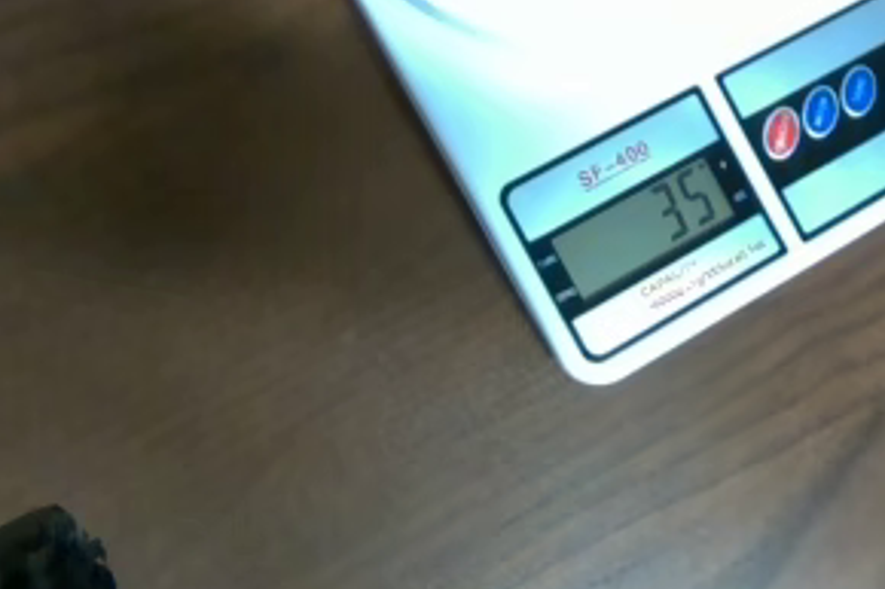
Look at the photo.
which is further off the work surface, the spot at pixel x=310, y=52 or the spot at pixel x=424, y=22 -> spot at pixel x=424, y=22
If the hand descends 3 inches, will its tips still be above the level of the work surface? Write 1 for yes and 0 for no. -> 1
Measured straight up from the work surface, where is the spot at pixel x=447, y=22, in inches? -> 1.0
